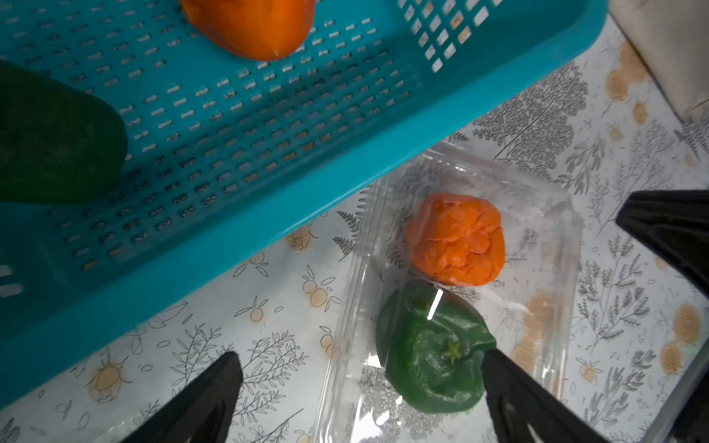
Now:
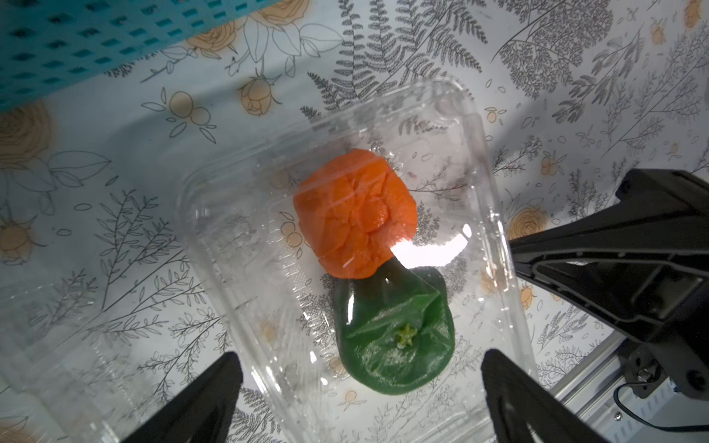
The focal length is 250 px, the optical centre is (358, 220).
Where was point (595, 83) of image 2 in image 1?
[573, 179]
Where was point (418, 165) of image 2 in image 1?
hidden
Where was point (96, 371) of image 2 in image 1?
out of view
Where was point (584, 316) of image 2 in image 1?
[624, 392]
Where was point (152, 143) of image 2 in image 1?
[220, 284]
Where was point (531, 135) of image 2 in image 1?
[526, 229]
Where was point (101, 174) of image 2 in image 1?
[180, 314]
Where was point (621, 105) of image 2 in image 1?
[601, 192]
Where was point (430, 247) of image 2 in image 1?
hidden
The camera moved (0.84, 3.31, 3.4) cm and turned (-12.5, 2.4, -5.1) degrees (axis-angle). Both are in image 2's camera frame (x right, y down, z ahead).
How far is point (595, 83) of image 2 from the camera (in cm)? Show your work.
Match in image 1: (573, 179)
Lens distortion: small, but non-square pixels can throw off triangulation
Estimated depth ≈ 20.0 cm
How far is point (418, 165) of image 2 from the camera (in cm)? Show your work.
Match in image 1: hidden, so can't triangulate
Estimated depth ≈ 17.2 cm
